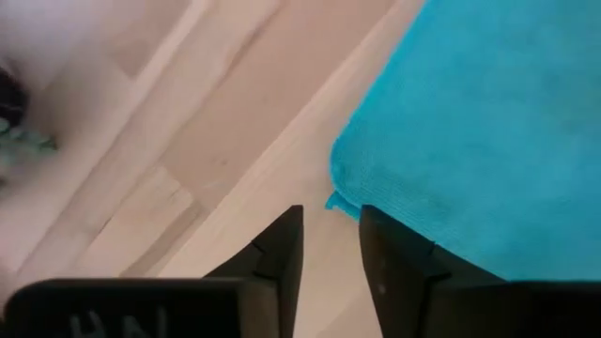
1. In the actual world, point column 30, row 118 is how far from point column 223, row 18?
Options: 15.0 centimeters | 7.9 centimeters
15.0 centimeters
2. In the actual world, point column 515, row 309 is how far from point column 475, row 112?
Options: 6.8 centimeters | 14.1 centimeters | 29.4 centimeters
14.1 centimeters
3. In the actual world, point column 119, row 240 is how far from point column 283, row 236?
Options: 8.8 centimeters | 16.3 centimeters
16.3 centimeters
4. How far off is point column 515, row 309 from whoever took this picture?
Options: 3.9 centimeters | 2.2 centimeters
3.9 centimeters
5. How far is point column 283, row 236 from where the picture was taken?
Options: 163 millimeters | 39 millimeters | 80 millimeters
80 millimeters
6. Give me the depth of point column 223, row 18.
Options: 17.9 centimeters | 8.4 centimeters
17.9 centimeters
